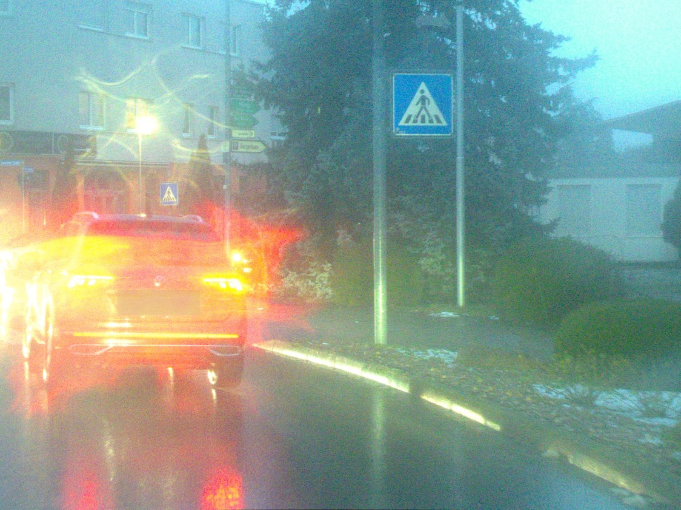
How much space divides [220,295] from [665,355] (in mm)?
4574

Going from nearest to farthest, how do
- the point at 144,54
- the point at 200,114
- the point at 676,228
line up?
the point at 676,228 < the point at 144,54 < the point at 200,114

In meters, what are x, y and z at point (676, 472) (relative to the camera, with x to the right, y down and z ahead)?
(2.03, 1.31, 8.85)

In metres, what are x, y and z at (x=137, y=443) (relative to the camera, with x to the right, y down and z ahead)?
(-1.72, 1.59, 12.37)

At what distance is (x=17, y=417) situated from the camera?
11733 mm

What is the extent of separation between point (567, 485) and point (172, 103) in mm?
47170

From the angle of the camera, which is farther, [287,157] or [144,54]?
[144,54]

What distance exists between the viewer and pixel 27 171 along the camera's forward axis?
148 ft

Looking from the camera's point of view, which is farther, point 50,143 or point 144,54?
point 144,54

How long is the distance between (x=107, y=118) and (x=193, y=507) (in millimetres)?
40480

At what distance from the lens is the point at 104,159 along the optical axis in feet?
168

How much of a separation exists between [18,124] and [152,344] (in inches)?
1434

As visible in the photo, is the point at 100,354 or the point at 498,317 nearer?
the point at 100,354

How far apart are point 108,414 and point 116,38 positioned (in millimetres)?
40888

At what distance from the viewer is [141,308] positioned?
40.9 feet

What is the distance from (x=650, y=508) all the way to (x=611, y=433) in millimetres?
2447

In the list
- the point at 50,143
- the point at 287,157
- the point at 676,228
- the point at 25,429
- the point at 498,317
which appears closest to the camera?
the point at 25,429

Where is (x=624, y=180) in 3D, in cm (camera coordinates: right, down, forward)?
(962, -249, 4950)

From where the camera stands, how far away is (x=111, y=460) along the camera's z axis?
12421 millimetres

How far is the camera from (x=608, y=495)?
874cm

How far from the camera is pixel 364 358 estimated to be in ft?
53.7

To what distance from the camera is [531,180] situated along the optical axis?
27.9 meters

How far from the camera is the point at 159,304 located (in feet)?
41.2
